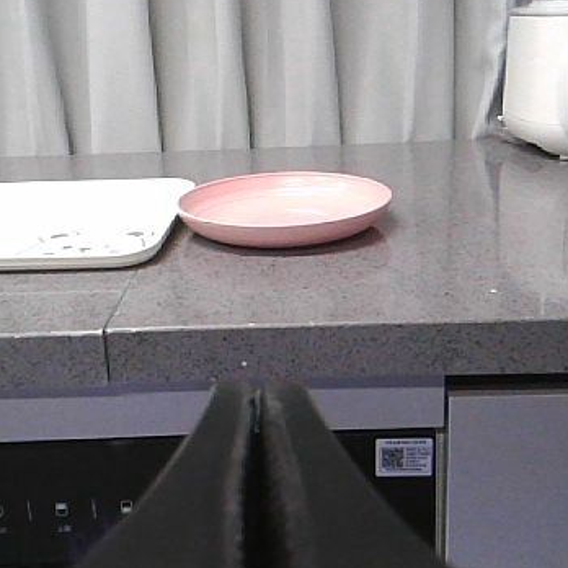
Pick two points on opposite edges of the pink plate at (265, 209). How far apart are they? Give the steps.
Actual span ≈ 19.2 cm
Edge pixels: (180, 209), (384, 209)
Span in pixels = 384 − 180 = 204 px
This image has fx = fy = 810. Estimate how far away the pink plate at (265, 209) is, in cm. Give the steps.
Distance from the camera = focal length × actual span / span in pixels = 810 × 19.2 / 204 = 76.2 cm
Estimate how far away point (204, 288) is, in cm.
60.4
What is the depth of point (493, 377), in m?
0.555
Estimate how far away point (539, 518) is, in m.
0.580
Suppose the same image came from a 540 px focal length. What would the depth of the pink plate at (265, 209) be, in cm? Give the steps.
Distance from the camera = focal length × actual span / span in pixels = 540 × 19.2 / 204 = 50.8 cm
